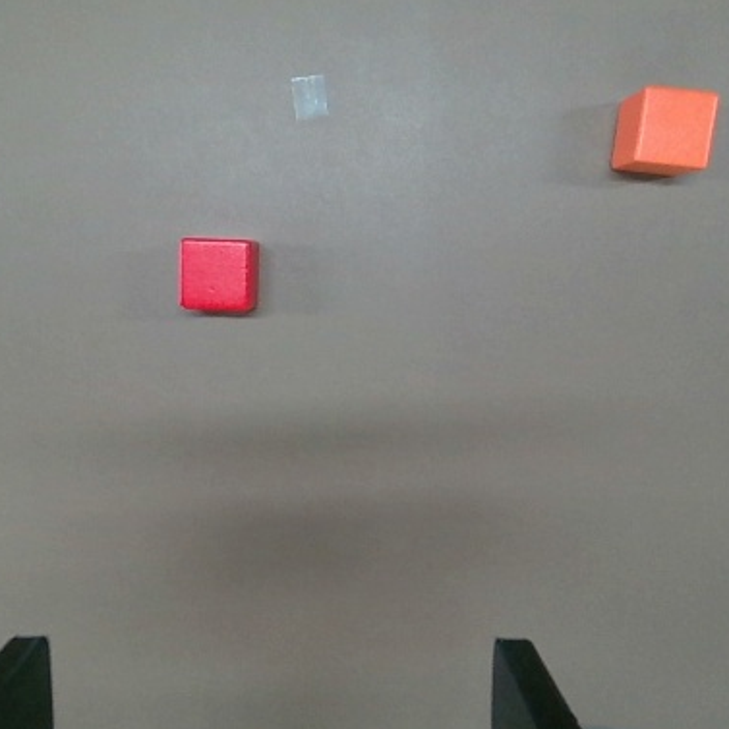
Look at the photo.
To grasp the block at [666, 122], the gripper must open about 6.0 centimeters.
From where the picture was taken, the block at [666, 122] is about 48.8 centimeters away.
